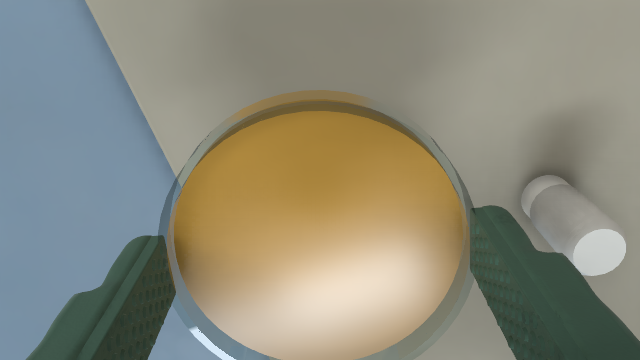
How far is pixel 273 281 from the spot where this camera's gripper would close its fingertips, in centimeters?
1.8

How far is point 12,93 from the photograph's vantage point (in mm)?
227

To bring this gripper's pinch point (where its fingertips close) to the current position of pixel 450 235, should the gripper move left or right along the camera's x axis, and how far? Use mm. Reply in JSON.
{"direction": "right", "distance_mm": 39}

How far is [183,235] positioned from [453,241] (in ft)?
0.260

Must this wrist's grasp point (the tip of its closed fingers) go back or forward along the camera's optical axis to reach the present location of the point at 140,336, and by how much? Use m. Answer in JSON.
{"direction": "back", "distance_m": 0.027}

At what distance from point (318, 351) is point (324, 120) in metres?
0.075

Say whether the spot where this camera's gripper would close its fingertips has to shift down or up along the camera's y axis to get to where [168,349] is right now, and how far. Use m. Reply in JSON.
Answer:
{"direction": "down", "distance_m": 0.062}

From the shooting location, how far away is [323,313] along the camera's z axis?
172mm

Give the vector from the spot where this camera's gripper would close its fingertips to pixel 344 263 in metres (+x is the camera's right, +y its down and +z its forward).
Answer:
(0.008, 0.004, 0.004)

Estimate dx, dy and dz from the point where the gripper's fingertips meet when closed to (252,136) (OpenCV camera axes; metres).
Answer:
(-0.018, -0.033, -0.010)

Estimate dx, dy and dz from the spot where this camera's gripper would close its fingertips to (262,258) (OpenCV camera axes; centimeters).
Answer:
(-1.7, 0.3, 0.3)

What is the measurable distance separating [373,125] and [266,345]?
3.08 inches

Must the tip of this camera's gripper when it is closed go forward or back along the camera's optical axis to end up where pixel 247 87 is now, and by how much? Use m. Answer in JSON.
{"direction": "forward", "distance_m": 0.056}

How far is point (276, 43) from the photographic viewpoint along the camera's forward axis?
0.696 ft

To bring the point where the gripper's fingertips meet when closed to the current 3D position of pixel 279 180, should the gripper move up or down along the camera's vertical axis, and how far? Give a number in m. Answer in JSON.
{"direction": "up", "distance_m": 0.021}

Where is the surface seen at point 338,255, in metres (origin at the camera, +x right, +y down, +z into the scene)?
(0.005, 0.022, 0.165)

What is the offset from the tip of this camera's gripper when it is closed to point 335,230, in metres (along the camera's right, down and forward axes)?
(0.005, -0.006, 0.000)

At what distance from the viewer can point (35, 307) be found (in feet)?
0.864

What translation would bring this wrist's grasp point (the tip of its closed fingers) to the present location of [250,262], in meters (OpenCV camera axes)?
(-0.020, 0.004, 0.003)

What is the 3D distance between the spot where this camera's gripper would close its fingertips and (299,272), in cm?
1.0
